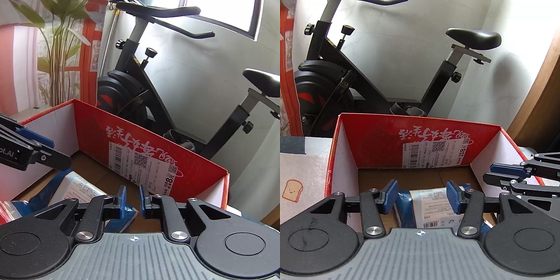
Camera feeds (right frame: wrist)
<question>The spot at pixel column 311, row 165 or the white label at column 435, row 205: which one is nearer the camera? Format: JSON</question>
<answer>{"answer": "white label at column 435, row 205"}</answer>
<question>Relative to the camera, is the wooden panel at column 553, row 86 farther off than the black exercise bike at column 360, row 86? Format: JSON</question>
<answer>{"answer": false}</answer>
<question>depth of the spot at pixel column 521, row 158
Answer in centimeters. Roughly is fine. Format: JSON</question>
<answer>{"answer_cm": 25}</answer>
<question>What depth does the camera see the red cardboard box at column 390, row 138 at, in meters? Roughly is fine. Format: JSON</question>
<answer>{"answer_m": 0.26}</answer>
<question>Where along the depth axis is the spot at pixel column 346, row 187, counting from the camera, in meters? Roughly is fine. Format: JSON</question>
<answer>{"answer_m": 0.18}</answer>
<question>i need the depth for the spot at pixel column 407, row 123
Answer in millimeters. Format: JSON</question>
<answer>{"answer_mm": 248}</answer>
